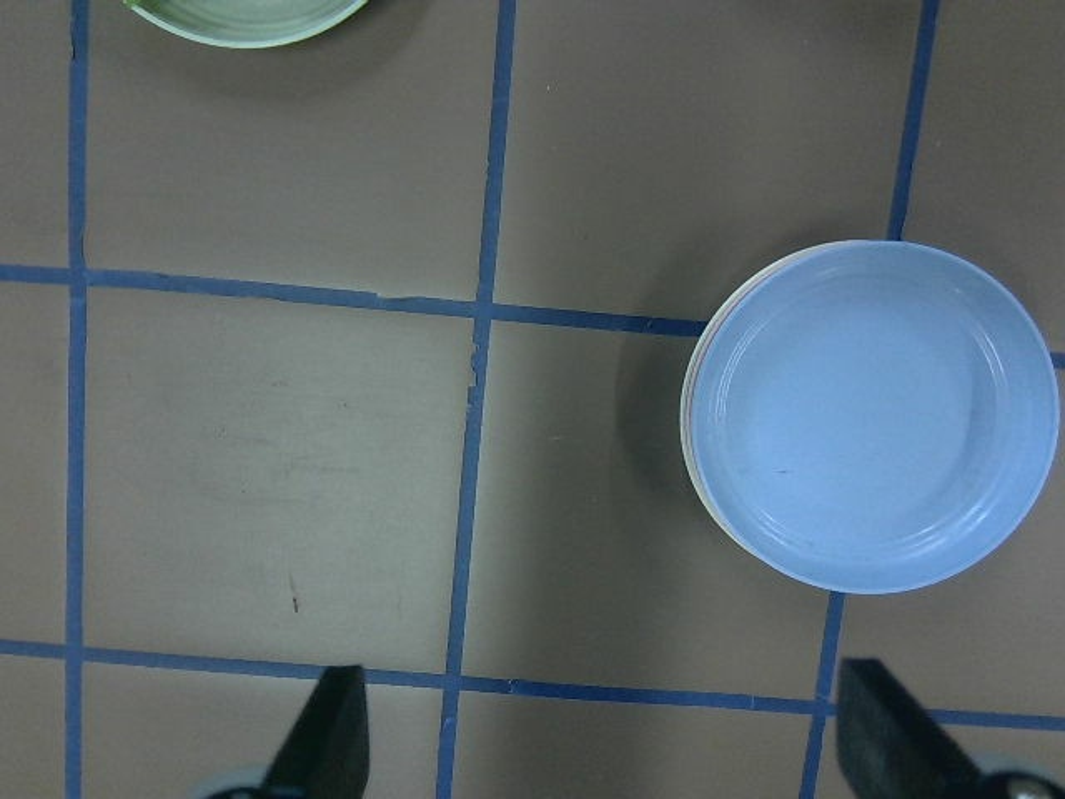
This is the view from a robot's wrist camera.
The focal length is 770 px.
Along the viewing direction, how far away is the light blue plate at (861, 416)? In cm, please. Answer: 47.3
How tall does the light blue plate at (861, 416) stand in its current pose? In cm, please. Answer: 3.0
